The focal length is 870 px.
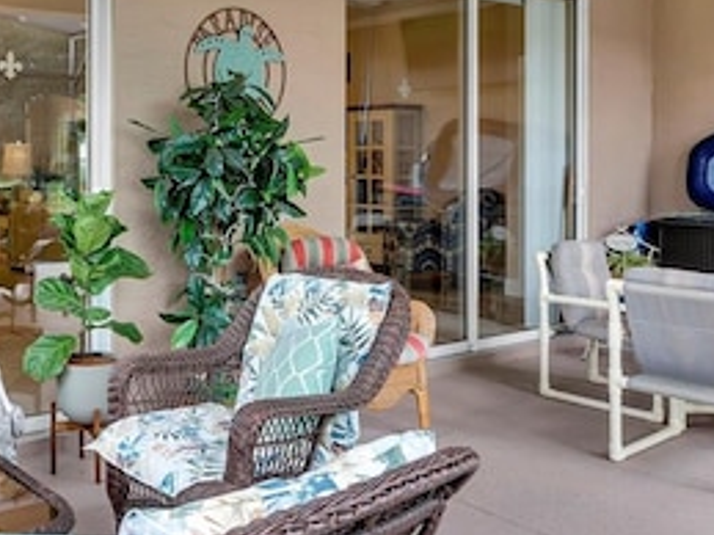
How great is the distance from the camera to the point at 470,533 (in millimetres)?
3384

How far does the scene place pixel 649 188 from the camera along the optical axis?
7637 millimetres

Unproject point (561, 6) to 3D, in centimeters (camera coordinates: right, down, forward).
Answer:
(149, -198, 680)

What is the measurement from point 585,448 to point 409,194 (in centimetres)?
214

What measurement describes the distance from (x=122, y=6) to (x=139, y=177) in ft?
2.81

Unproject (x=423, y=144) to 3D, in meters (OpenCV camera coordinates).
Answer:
(0.42, -0.85, 6.05)

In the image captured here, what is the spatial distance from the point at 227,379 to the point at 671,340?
2.05 metres

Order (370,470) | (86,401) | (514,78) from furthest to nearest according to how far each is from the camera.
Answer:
1. (514,78)
2. (86,401)
3. (370,470)

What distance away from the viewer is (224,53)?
176 inches

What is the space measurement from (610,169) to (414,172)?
1.95 m

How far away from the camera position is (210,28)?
4.41 metres

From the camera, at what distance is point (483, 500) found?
12.2 feet

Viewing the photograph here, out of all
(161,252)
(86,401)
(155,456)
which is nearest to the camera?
(155,456)

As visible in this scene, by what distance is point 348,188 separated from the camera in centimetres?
546

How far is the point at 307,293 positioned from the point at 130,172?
1573mm

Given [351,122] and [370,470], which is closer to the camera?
[370,470]

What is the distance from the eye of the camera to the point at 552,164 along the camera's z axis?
687cm

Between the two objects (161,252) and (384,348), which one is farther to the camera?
(161,252)

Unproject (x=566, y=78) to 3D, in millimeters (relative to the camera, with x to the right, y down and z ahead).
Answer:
(1524, -1448, 6885)

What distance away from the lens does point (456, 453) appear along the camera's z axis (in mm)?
1420

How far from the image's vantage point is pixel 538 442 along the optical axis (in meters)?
4.52

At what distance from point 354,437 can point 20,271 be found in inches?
77.2

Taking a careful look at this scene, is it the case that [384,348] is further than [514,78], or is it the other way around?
[514,78]
